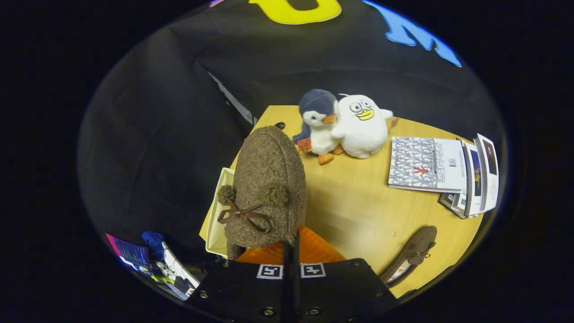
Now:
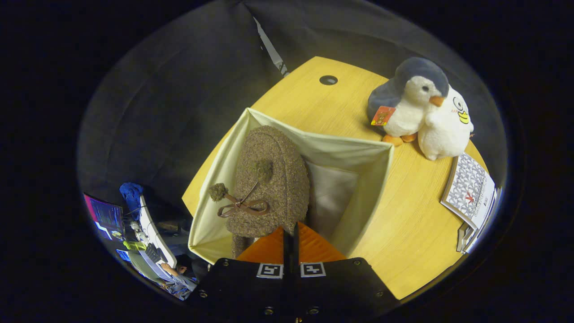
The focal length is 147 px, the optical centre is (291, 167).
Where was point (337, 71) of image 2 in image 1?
[283, 118]
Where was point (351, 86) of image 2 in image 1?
[295, 126]
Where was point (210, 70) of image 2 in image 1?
[196, 136]
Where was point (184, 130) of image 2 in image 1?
[189, 187]
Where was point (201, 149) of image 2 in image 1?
[206, 200]
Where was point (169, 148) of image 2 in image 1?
[179, 202]
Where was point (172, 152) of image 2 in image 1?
[183, 205]
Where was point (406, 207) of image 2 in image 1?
[355, 200]
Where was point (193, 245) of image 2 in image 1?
[209, 248]
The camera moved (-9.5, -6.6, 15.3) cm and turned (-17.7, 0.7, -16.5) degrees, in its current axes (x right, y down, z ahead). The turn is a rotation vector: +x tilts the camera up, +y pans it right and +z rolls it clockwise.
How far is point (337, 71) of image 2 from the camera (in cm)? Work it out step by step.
Match in image 1: (283, 118)
Lens distortion: too large to triangulate
Depth by eye ≈ 36.3 cm
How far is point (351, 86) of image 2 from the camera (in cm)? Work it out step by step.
Match in image 1: (295, 126)
Lens distortion: too large to triangulate
Depth by eye ≈ 33.5 cm
